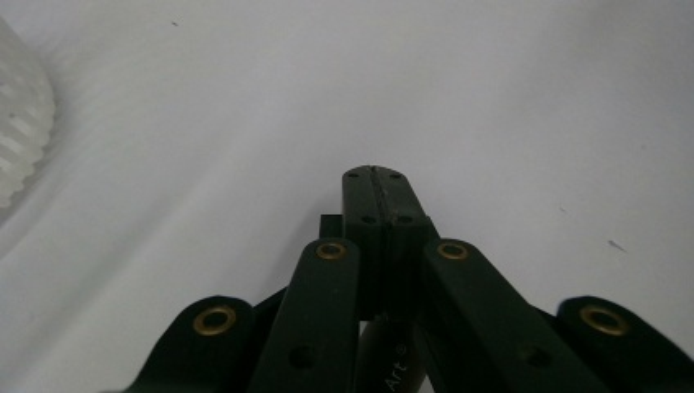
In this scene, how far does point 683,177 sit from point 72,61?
241 millimetres

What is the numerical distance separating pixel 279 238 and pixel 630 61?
0.527 feet

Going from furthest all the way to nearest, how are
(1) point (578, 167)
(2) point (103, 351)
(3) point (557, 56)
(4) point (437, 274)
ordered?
(3) point (557, 56)
(1) point (578, 167)
(2) point (103, 351)
(4) point (437, 274)

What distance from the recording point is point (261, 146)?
13.1 cm

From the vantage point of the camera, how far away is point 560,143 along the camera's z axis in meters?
0.132

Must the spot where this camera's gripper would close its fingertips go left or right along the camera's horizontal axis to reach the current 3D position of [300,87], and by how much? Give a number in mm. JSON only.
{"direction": "left", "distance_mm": 29}

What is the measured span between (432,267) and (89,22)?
0.598 ft

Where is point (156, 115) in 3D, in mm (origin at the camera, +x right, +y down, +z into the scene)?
(-74, -31, 136)

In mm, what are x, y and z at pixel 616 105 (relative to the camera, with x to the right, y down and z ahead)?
(106, -36, 138)

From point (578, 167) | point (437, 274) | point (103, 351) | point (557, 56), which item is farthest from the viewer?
point (557, 56)

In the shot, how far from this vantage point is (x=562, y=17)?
0.158 metres

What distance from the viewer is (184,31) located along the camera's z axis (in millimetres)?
154

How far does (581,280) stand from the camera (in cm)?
11.1

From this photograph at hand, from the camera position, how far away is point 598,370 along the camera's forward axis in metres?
0.052

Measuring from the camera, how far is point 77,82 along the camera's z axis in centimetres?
14.3

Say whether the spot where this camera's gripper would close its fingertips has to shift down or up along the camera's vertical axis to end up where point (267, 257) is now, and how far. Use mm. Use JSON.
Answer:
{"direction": "down", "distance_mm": 18}

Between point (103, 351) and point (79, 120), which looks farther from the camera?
point (79, 120)

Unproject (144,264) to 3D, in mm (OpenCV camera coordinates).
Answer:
(-65, 22, 113)

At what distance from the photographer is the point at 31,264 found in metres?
0.113

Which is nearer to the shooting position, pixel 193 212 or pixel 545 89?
pixel 193 212

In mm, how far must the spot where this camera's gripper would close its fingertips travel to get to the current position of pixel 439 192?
25

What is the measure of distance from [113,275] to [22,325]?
0.028 metres

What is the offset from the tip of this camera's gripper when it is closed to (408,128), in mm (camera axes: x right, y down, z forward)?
(13, -28, 22)

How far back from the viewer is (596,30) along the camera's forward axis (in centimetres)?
15.4

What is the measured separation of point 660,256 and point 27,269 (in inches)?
8.02

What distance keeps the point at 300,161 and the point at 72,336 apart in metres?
0.088

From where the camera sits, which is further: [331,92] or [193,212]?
[331,92]
